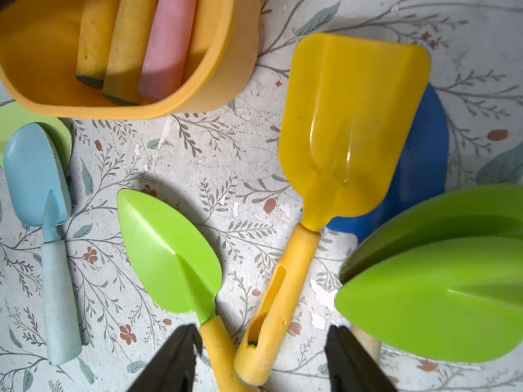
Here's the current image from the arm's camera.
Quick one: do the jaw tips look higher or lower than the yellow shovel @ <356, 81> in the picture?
Lower.
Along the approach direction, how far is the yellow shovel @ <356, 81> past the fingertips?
86 mm.
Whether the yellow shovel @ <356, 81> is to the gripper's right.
Yes.
